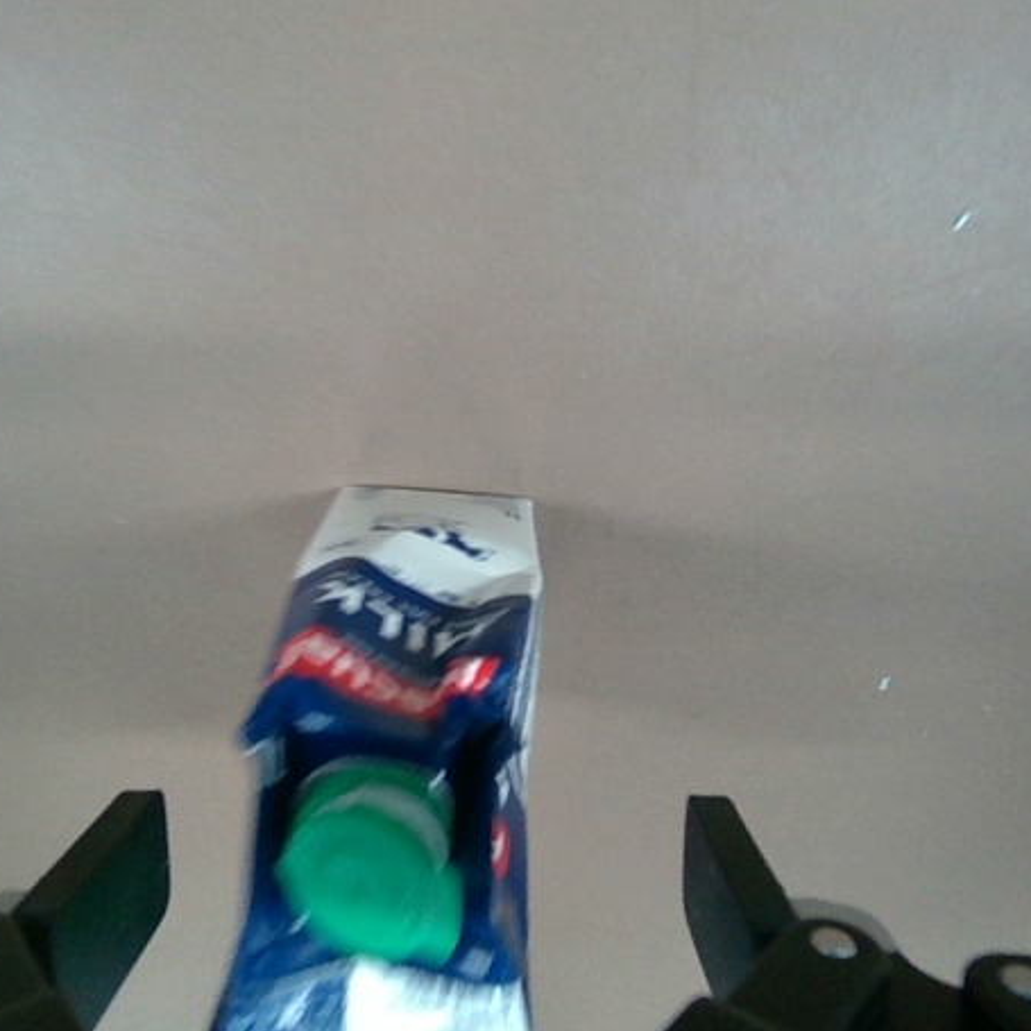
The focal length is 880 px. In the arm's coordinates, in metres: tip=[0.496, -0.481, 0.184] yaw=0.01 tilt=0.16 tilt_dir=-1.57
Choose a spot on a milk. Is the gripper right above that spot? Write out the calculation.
Milk: at (399, 778)
Going straight down, the gripper lands at: (425, 847)
Gap right in the image ≈ -0.004 m
Gap up in the image ≈ 0.013 m
Image right, in the arm's axes = (cos(yaw), sin(yaw)) = (cos(0.01), sin(0.01)) = (1.000, 0.010)
Image up, in the arm's axes = (-sin(yaw), cos(yaw)) = (-0.010, 1.000)
Move = gap right × image right + gap up × image up = -0.004 × (1.000, 0.010) + 0.013 × (-0.010, 1.000) = (-0.004, 0.013) m
Target = tip + move = (0.496, -0.481) + (-0.004, 0.013) = (0.492, -0.468) m
Length of the move = √((-0.004)² + 0.013²) = 0.014 m
Lined up (within 0.02 m)? 0.014 < 0.02, so yes
